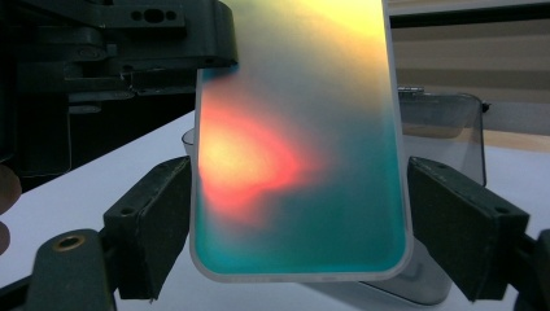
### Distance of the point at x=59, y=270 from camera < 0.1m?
yep

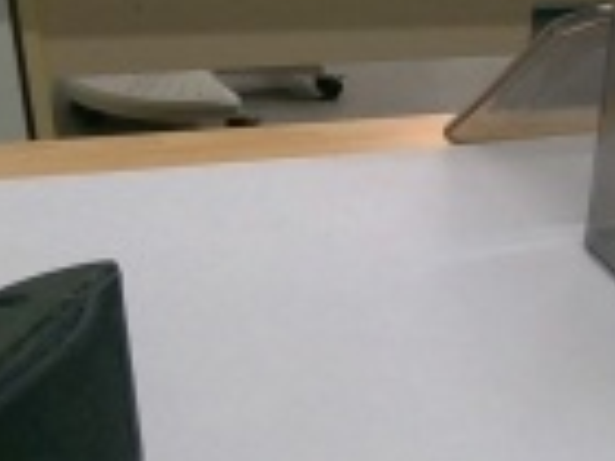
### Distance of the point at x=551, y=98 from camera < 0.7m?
yep

